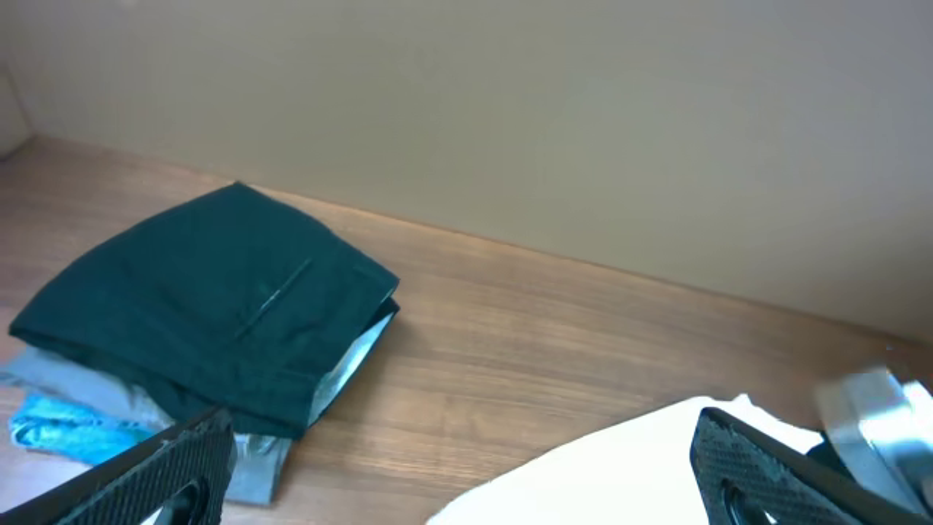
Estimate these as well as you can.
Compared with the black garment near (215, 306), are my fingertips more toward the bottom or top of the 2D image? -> Bottom
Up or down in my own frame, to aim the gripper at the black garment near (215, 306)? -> Down
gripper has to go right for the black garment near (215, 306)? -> No
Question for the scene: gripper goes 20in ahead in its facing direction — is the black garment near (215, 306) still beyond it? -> No
